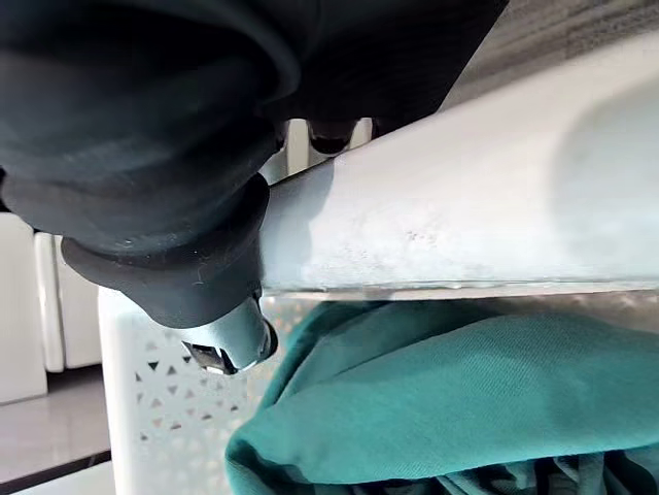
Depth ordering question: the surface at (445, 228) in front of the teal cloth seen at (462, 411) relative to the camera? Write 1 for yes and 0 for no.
1
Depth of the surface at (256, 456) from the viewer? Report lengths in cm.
12.9 centimetres
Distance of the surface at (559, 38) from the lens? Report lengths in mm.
462 millimetres
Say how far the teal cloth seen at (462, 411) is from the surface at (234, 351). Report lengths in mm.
71 millimetres
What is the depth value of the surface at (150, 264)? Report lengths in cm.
6.3 centimetres
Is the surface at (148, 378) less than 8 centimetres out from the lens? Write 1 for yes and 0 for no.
0
